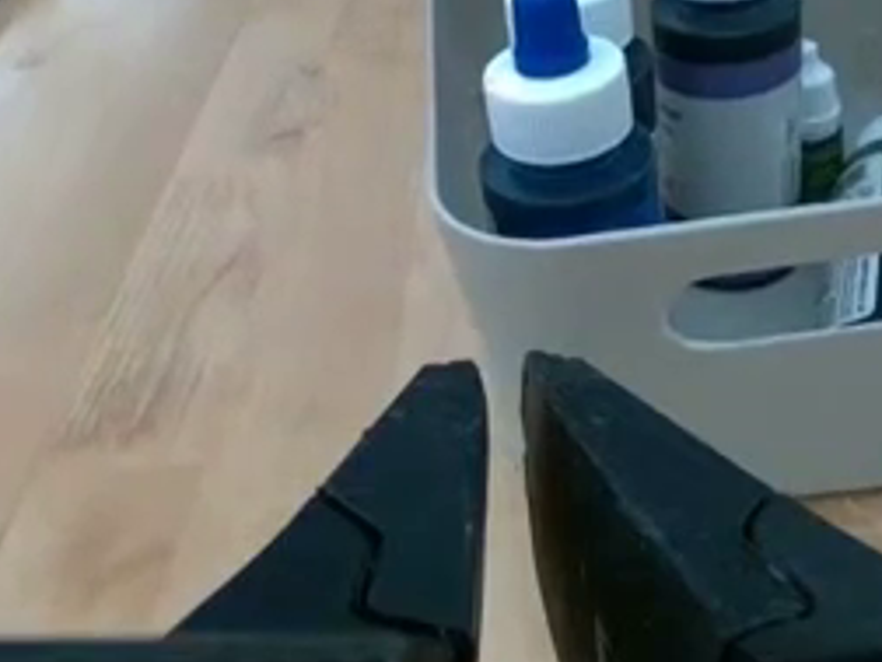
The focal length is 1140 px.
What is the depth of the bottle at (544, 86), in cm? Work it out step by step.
Physical size ≈ 2.7 cm
Edges: (483, 95), (625, 75)
Apparent size = sqrt((625 - 483)^2 + (95 - 75)^2) = 143 px
Depth = focal length * physical size / apparent size = 1140 * 2.7 / 143 = 21.5 cm
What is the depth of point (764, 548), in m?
0.067
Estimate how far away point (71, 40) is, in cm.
54.6
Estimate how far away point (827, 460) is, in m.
0.231
